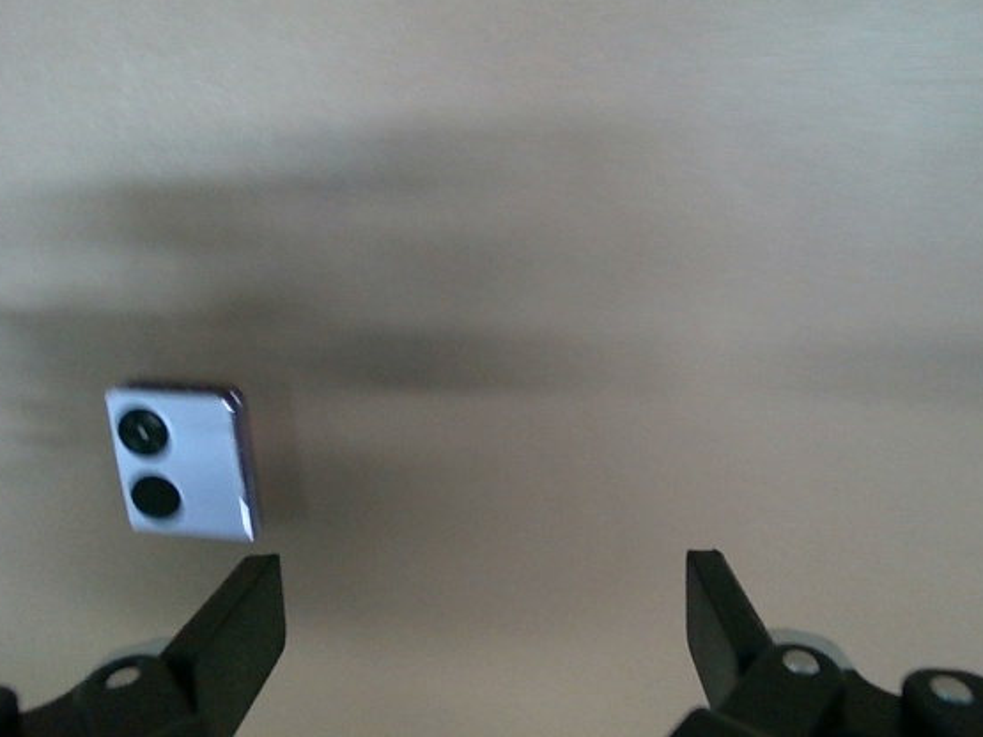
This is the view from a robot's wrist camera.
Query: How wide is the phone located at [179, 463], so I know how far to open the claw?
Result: 0.077 metres
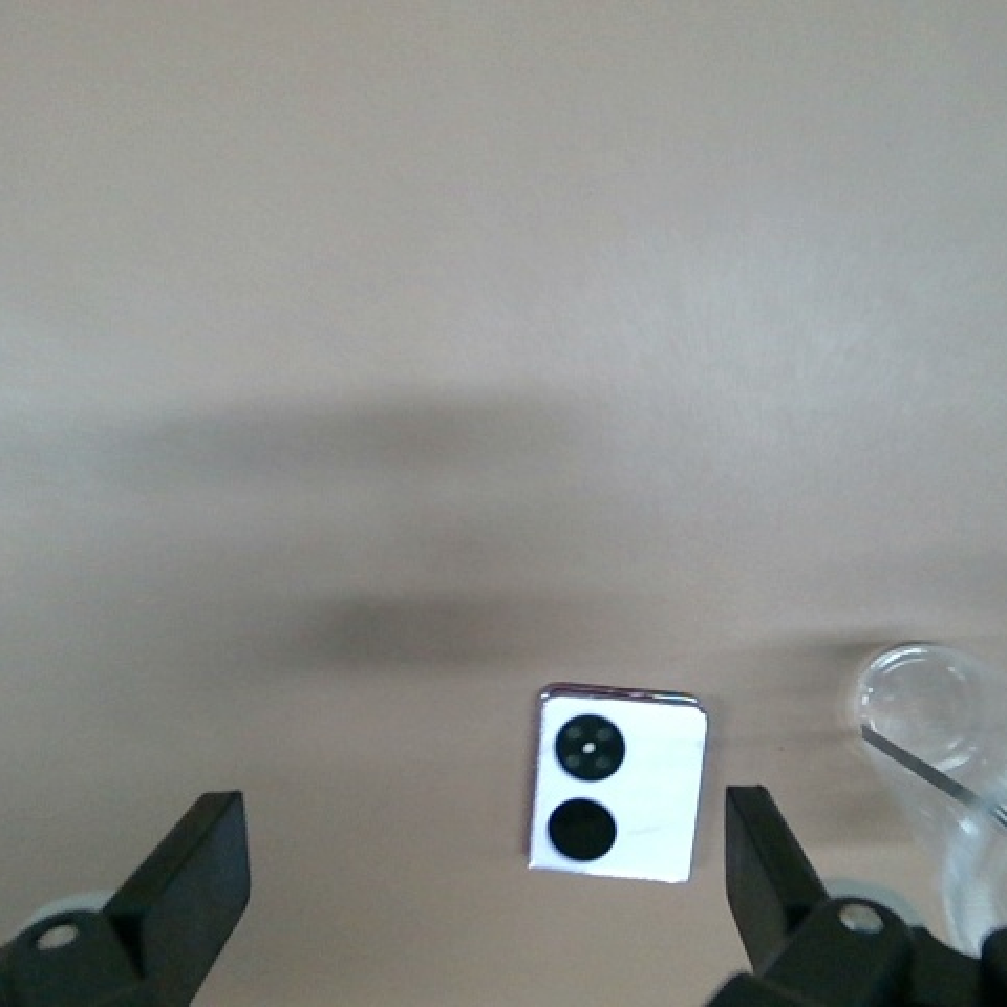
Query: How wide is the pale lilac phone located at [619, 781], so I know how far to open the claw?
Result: 0.076 metres
